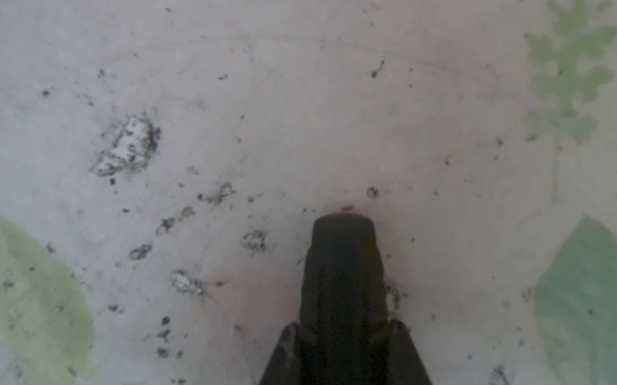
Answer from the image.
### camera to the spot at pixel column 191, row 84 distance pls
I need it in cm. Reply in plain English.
About 9.1 cm.

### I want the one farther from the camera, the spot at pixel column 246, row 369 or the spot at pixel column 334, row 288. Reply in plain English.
The spot at pixel column 246, row 369 lies farther out.

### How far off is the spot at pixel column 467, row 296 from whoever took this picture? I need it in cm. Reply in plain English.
9.8 cm from the camera.

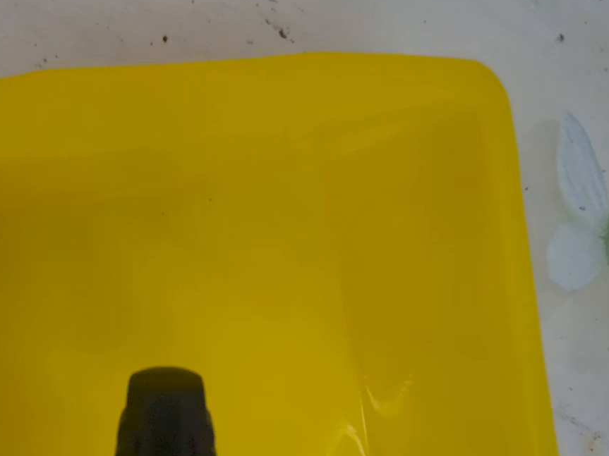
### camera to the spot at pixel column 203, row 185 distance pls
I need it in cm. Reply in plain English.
About 17.4 cm.

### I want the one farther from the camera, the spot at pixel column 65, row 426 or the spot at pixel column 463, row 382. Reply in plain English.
The spot at pixel column 463, row 382 lies farther out.

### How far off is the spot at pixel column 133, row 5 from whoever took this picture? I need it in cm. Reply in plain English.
17.1 cm from the camera.

